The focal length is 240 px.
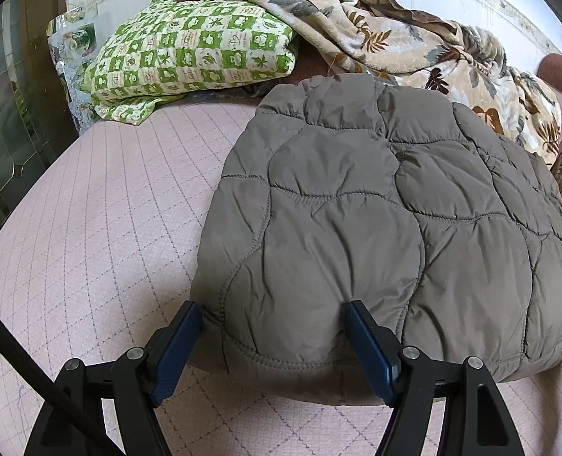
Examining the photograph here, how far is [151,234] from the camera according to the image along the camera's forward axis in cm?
22.7

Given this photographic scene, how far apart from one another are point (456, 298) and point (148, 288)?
8.95 inches

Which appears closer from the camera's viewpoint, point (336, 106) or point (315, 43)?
point (336, 106)

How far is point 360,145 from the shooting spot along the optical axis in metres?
0.17

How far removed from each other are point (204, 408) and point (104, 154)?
45.2cm

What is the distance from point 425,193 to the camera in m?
0.14

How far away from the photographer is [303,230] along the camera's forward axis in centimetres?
13.1

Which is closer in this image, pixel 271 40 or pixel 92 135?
pixel 271 40

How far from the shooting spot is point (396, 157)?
0.579 ft

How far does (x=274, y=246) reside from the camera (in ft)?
0.42

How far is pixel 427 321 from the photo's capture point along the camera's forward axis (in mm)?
98

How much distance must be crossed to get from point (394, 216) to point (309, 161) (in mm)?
67

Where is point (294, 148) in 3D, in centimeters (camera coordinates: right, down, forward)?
(1.0, -5.9, 17.1)

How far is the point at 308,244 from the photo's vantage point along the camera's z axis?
0.410 feet

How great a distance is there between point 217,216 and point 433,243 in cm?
13.3

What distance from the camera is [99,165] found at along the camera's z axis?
0.33m

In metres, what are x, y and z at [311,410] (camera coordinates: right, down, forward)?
(0.022, 0.125, 0.130)

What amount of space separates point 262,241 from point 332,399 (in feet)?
0.31

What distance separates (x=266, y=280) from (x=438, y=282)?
9.2cm

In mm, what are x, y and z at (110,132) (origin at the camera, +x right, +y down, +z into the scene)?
(-372, -217, 404)

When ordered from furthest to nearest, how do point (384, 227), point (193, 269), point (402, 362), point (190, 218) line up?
point (190, 218) → point (193, 269) → point (384, 227) → point (402, 362)

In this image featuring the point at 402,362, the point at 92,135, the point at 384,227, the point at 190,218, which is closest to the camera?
the point at 402,362
